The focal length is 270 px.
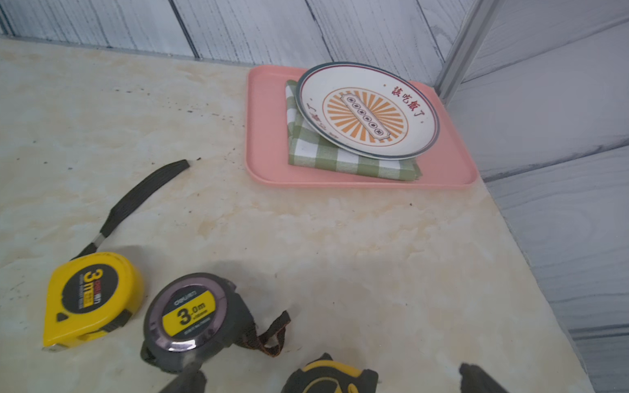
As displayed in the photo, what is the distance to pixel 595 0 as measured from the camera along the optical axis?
0.30 m

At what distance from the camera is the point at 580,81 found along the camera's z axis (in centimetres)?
31.0

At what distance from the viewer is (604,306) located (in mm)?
251

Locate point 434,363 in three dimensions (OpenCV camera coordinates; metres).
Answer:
(0.103, 0.133, 0.220)

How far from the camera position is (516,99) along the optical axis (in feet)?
1.27

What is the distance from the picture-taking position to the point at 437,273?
270 mm

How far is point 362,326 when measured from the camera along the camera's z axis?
0.23 meters

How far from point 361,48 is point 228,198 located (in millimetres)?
340

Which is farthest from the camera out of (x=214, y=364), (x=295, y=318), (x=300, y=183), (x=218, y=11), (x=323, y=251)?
(x=218, y=11)

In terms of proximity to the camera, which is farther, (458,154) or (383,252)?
(458,154)

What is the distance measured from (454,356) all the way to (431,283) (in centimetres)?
6.2

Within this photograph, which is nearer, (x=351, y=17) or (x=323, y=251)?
(x=323, y=251)

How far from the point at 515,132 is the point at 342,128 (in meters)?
0.26

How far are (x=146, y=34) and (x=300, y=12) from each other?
0.23m

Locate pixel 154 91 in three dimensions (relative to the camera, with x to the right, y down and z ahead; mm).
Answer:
(-200, -122, 370)

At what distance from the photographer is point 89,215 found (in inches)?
10.26

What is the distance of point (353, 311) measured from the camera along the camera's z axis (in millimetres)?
237
